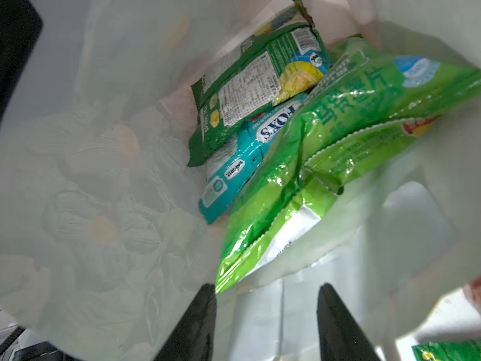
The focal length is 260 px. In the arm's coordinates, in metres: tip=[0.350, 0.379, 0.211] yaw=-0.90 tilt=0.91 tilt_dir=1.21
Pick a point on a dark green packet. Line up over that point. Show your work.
Dark green packet: at (254, 89)
Where the gripper would land: (332, 268)
Offset right in the picture ≈ -0.058 m
Offset up in the picture ≈ 0.129 m
Picture right, in the arm's axes = (cos(yaw), sin(yaw)) = (cos(-0.90), sin(-0.90)) = (0.622, -0.783)
Picture up, in the arm's axes = (-sin(yaw), cos(yaw)) = (0.783, 0.622)
Move = offset right × picture right + offset up × picture up = -0.058 × (0.622, -0.783) + 0.129 × (0.783, 0.622) = (0.065, 0.126) m
Target = tip + move = (0.350, 0.379) + (0.065, 0.126) = (0.415, 0.505) m
Length of the move = √(0.065² + 0.126²) = 0.142 m
Lined up before moving (within 0.02 m)? 0.142 ≥ 0.02, so no
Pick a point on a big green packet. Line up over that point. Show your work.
Big green packet: at (337, 161)
Where the gripper would land: (332, 268)
Offset right in the picture ≈ 0.019 m
Offset up in the picture ≈ 0.053 m
Picture right, in the arm's axes = (cos(yaw), sin(yaw)) = (cos(-0.90), sin(-0.90)) = (0.622, -0.783)
Picture up, in the arm's axes = (-sin(yaw), cos(yaw)) = (0.783, 0.622)
Move = offset right × picture right + offset up × picture up = 0.019 × (0.622, -0.783) + 0.053 × (0.783, 0.622) = (0.053, 0.018) m
Target = tip + move = (0.350, 0.379) + (0.053, 0.018) = (0.403, 0.397) m
Length of the move = √(0.053² + 0.018²) = 0.056 m
Lined up before moving (within 0.02 m)? 0.056 ≥ 0.02, so no
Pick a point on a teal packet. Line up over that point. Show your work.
Teal packet: at (237, 165)
Where the gripper would land: (332, 268)
Offset right in the picture ≈ -0.074 m
Offset up in the picture ≈ 0.069 m
Picture right, in the arm's axes = (cos(yaw), sin(yaw)) = (cos(-0.90), sin(-0.90)) = (0.622, -0.783)
Picture up, in the arm's axes = (-sin(yaw), cos(yaw)) = (0.783, 0.622)
Move = offset right × picture right + offset up × picture up = -0.074 × (0.622, -0.783) + 0.069 × (0.783, 0.622) = (0.008, 0.101) m
Target = tip + move = (0.350, 0.379) + (0.008, 0.101) = (0.358, 0.480) m
Length of the move = √(0.008² + 0.101²) = 0.101 m
Lined up before moving (within 0.02 m)? 0.101 ≥ 0.02, so no
